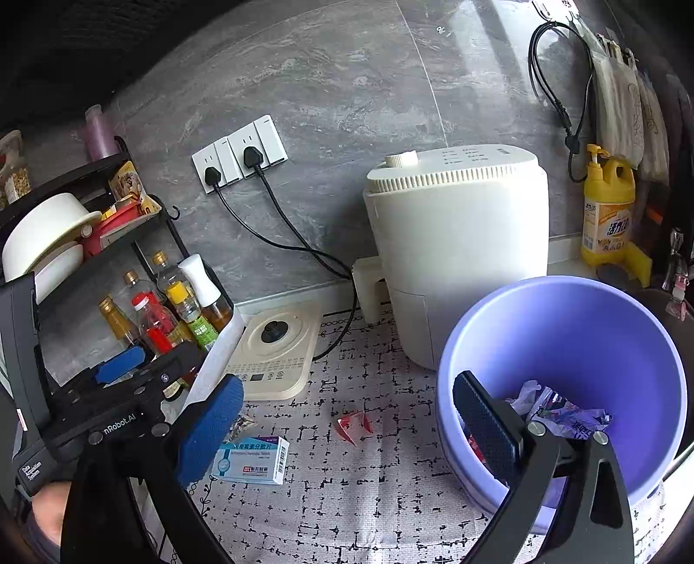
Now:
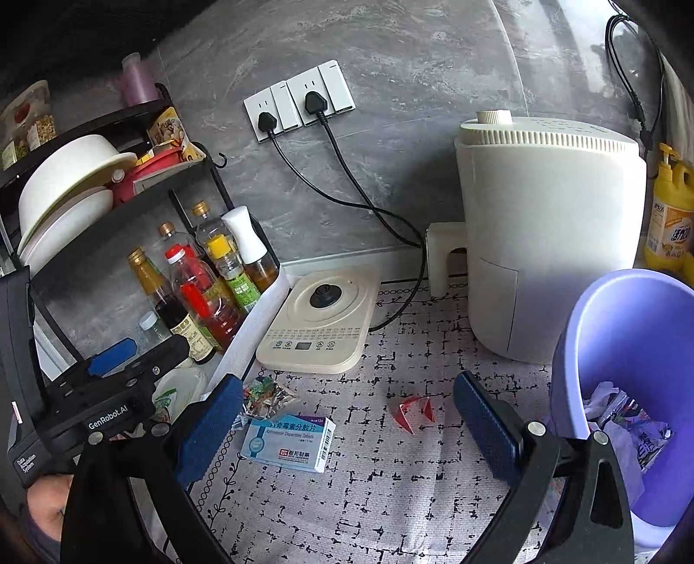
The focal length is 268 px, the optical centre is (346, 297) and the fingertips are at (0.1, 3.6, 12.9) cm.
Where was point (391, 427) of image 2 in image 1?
[336, 441]
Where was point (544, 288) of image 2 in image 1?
[451, 308]
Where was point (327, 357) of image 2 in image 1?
[277, 385]
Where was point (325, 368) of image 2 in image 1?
[276, 395]
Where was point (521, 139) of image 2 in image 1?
[410, 184]
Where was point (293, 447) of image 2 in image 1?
[254, 464]
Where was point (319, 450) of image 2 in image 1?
[275, 464]
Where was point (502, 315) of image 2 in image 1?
[421, 334]
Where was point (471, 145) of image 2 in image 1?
[374, 193]
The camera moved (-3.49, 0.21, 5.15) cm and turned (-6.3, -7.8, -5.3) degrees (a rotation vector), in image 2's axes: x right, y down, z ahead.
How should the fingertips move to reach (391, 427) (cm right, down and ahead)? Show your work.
Same point in image 1: (336, 441)
Lens distortion: too large to triangulate
Depth by eye ~ 26.8 cm
Right of the camera ~ 4.9 cm
Down from the camera ~ 14.4 cm
From the fingertips = (right, down, depth) - fingertips = (4.9, 14.4, 26.8) - (0.1, 3.6, 12.9) = (4.8, 10.8, 13.9) cm
Is that point where the fingertips would close? no
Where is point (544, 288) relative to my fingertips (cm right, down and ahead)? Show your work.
Same point in image 1: (451, 308)
Lens distortion: too large to triangulate
Depth by eye ~ 19.1 cm
Right of the camera ~ 17.6 cm
Down from the camera ~ -0.8 cm
From the fingertips = (right, down, depth) - fingertips = (17.6, -0.8, 19.1) - (0.1, 3.6, 12.9) = (17.5, -4.4, 6.2) cm
Is that point where the fingertips would close? no
